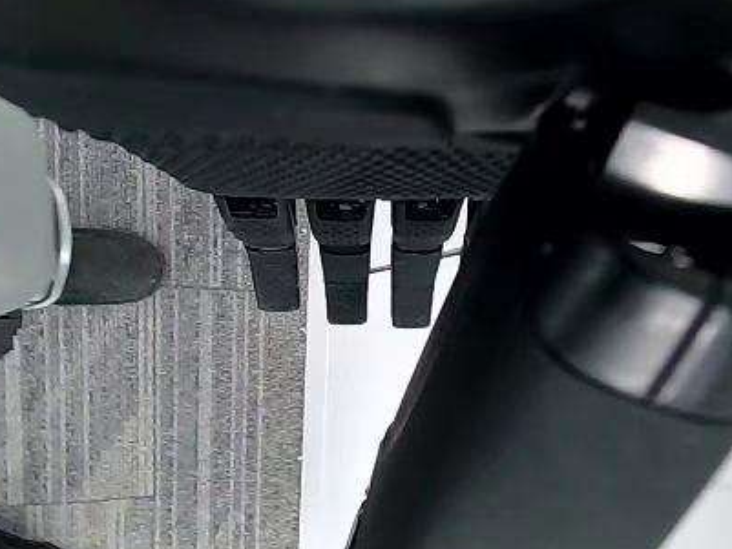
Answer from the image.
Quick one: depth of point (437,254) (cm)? Approximately 13.9 centimeters
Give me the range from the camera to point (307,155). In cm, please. Approximately 7.7 centimeters
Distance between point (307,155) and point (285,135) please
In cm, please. Approximately 1.1 centimeters
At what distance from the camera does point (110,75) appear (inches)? Approximately 2.1 inches
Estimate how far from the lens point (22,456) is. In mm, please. Approximately 526 millimeters
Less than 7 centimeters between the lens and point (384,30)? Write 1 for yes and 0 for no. 1
